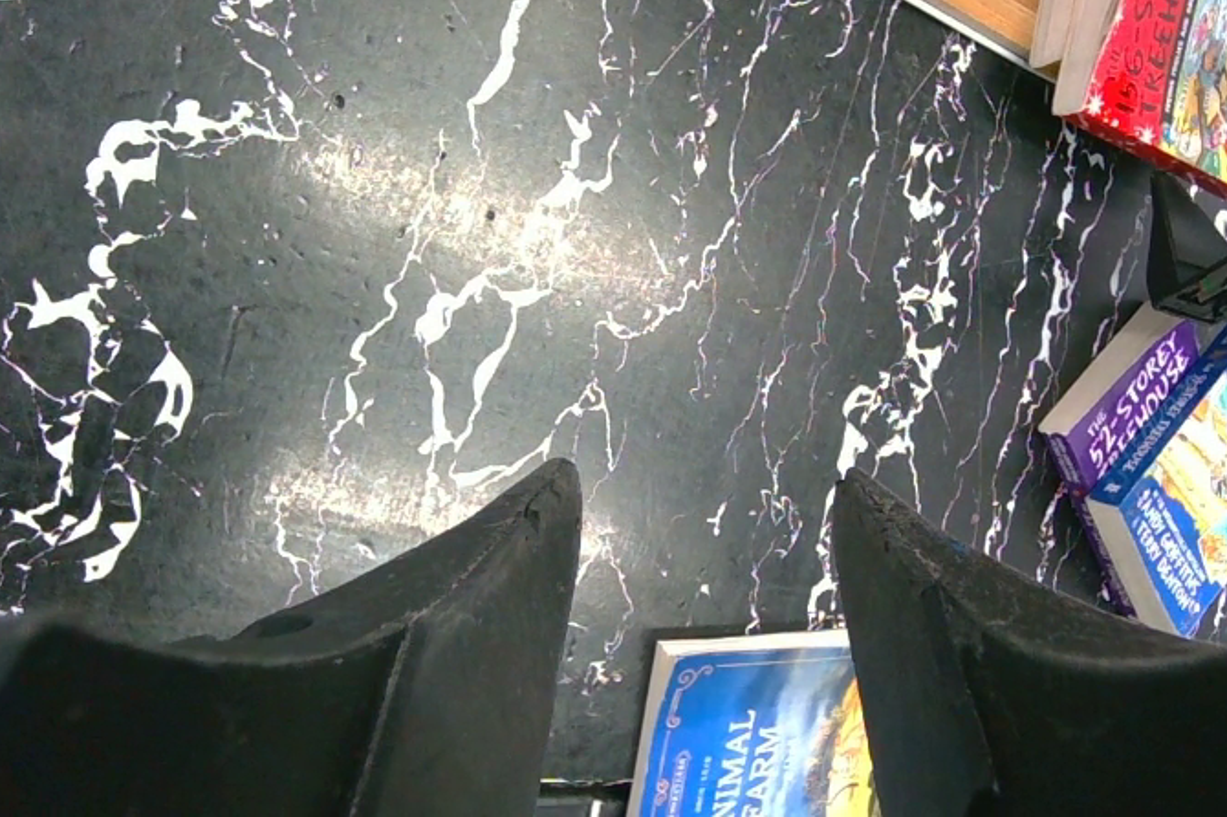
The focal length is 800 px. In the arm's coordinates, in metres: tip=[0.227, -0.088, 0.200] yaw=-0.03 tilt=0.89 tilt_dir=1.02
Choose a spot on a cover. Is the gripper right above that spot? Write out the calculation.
Cover: pixel (760, 751)
Where the gripper would land: (457, 372)
Offset right in the image ≈ 0.141 m
Offset up in the image ≈ -0.203 m
Image right, in the arm's axes = (cos(yaw), sin(yaw)) = (cos(-0.03), sin(-0.03)) = (1.000, -0.030)
Image up, in the arm's axes = (-sin(yaw), cos(yaw)) = (0.030, 1.000)
Move = offset right × image right + offset up × image up = 0.141 × (1.000, -0.030) + (-0.203) × (0.030, 1.000) = (0.135, -0.207) m
New position = tip + move = (0.227, -0.088) + (0.135, -0.207) = (0.362, -0.295) m
Length of the move = √(0.135² + (-0.207)²) = 0.247 m
Lined up (within 0.02 m)? 0.247 ≥ 0.02, so no
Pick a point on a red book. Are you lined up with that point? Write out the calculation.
Red book: pixel (1191, 92)
Where the gripper would land: (457, 372)
Offset right in the image ≈ 0.388 m
Offset up in the image ≈ 0.140 m
Image right, in the arm's axes = (cos(yaw), sin(yaw)) = (cos(-0.03), sin(-0.03)) = (1.000, -0.030)
Image up, in the arm's axes = (-sin(yaw), cos(yaw)) = (0.030, 1.000)
Move = offset right × image right + offset up × image up = 0.388 × (1.000, -0.030) + 0.140 × (0.030, 1.000) = (0.392, 0.128) m
New position = tip + move = (0.227, -0.088) + (0.392, 0.128) = (0.619, 0.040) m
Length of the move = √(0.392² + 0.128²) = 0.412 m
Lined up (within 0.02 m)? 0.412 ≥ 0.02, so no
